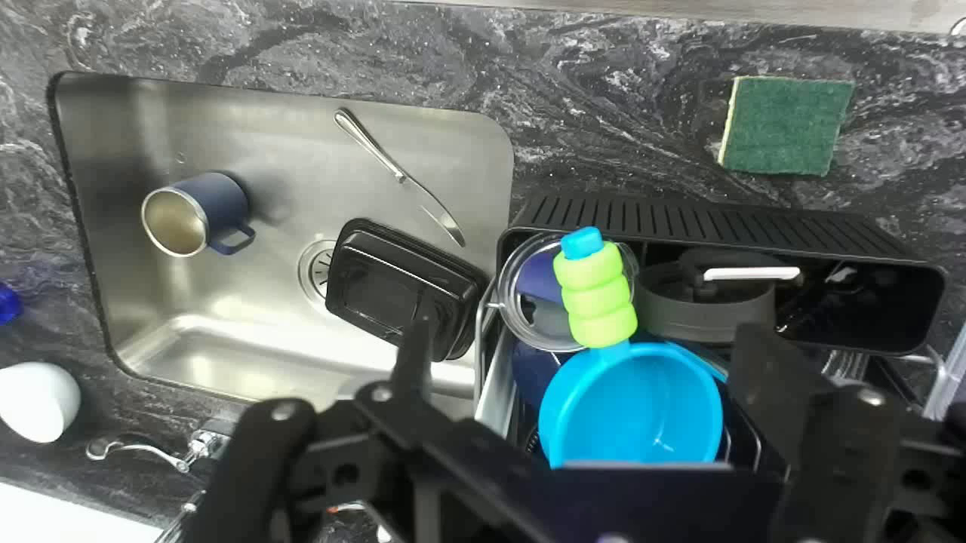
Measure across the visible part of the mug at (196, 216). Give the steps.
Actual size: about 8.3 cm
Opposite edges: (184, 180), (206, 245)
Apparent size = sqrt((206 - 184)^2 + (245 - 180)^2) = 69 px
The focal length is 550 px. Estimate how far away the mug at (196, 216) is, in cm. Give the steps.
Distance = focal length * actual size / apparent size = 550 * 8.3 / 69 = 66.2 cm
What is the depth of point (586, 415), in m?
0.36
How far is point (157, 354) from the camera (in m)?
0.79
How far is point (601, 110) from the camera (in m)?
0.48
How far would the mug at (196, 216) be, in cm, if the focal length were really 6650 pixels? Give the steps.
Distance = focal length * actual size / apparent size = 6650 * 8.3 / 69 = 799.9 cm
